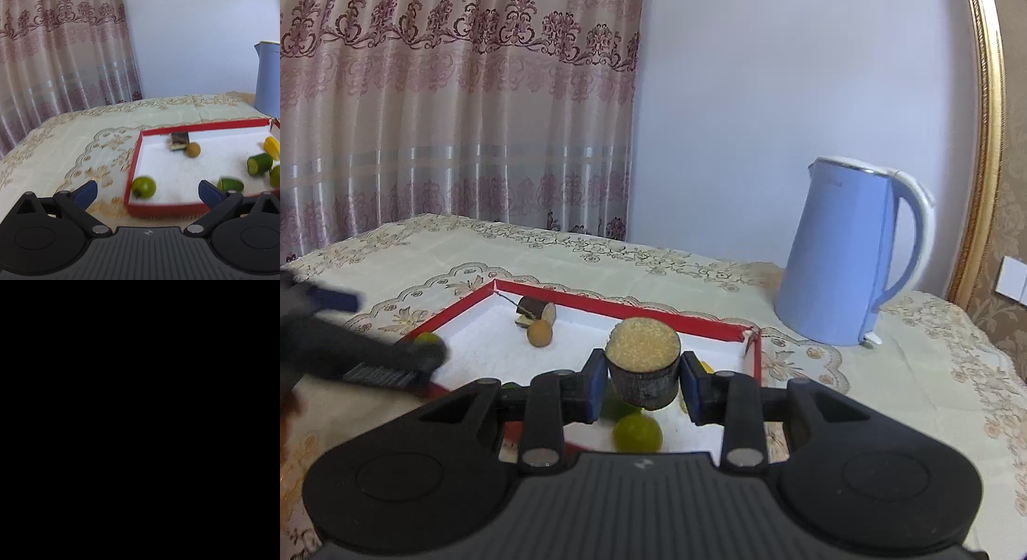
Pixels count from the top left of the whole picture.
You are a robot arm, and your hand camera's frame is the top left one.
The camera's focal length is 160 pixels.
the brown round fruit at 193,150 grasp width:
0.03 m
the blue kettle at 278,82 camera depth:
0.32 m
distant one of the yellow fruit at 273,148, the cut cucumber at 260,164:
The yellow fruit
